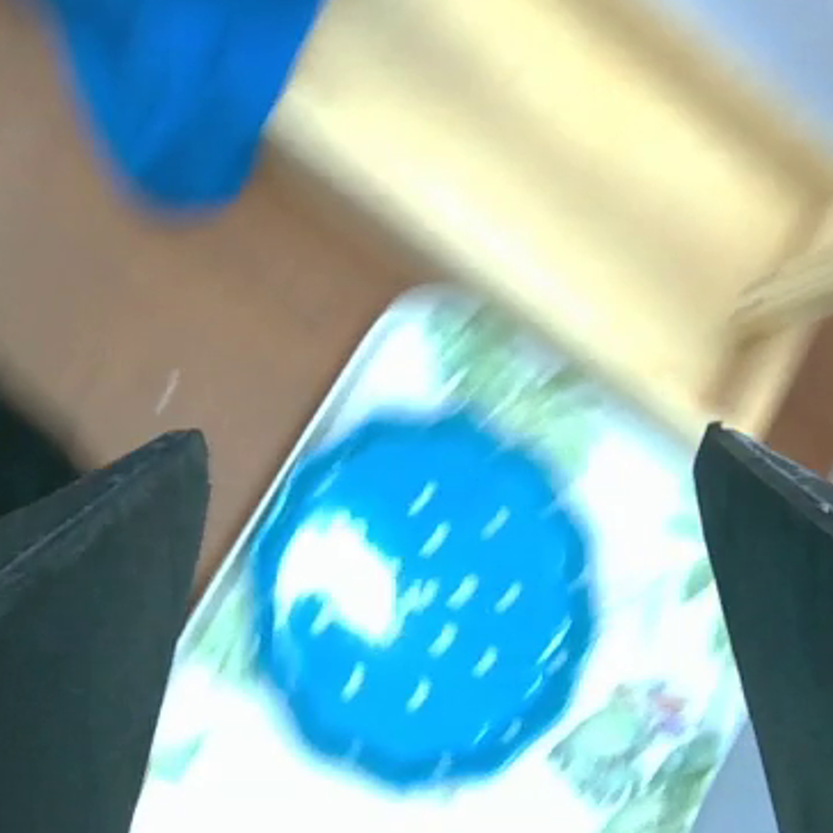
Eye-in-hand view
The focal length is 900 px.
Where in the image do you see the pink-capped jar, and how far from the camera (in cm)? I don't see the pink-capped jar anywhere in the frame.
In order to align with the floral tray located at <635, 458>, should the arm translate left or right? right
